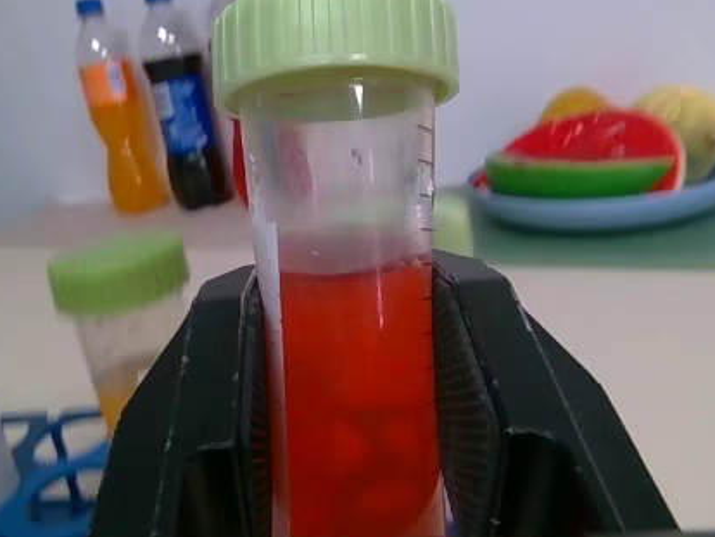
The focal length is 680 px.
What is the direct line distance between the point at column 178, row 454 and the red-liquid tube at column 351, row 360? Answer in meters.
Answer: 0.03 m
The point at column 123, row 104 is further than the red-liquid tube at column 351, row 360 by how much? Answer in meters.
Answer: 0.67 m
How far into the scene is the point at column 189, row 342, counting from the camera? Answer in meters.
Answer: 0.08 m
What depth would a depth sensor at the camera report for the point at column 99, row 505? Answer in meters.
Answer: 0.06 m
What is the depth value of the point at column 178, row 454? Answer in meters.
Answer: 0.06 m
For this image, is the point at column 705, row 195 less than 0.9 m away from the camera? Answer yes or no.
Answer: yes
Work out how far the point at column 183, row 197 is from the camera's viewpoint. Answer in meters.
Answer: 0.76 m
